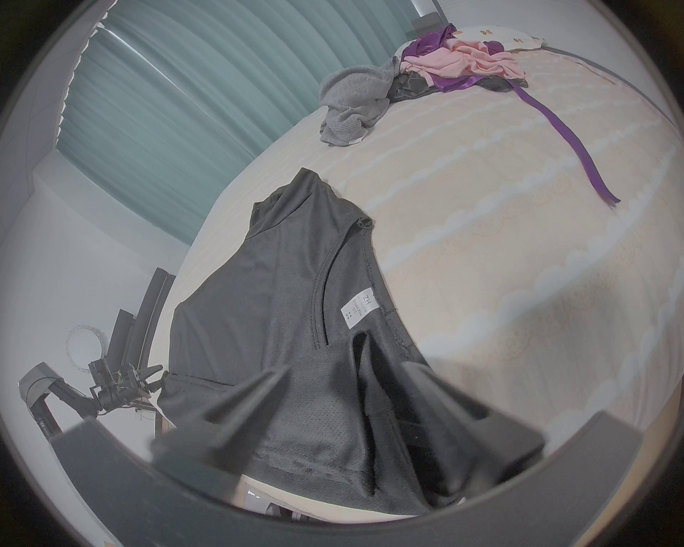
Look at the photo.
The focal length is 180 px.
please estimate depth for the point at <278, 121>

Approximately 45.9 inches.

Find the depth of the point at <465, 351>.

3.5 inches or so.

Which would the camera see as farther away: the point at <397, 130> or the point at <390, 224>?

the point at <397, 130>

